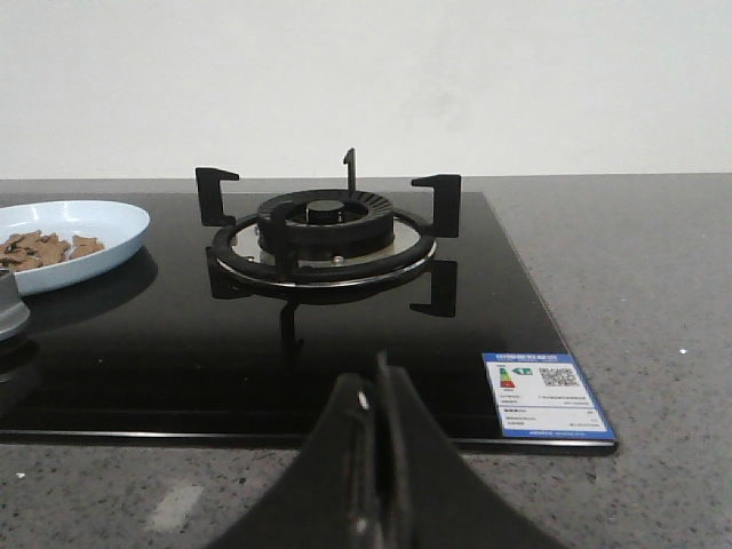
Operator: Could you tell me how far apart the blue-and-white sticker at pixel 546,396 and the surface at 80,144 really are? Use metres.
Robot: 0.680m.
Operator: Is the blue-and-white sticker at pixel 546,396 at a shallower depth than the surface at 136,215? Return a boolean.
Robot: True
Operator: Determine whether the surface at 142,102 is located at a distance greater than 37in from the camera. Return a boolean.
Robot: False
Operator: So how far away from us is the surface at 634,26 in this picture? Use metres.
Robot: 0.645m.
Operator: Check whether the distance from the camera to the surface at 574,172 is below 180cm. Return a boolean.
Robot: True
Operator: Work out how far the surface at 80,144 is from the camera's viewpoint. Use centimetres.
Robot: 72.9cm.
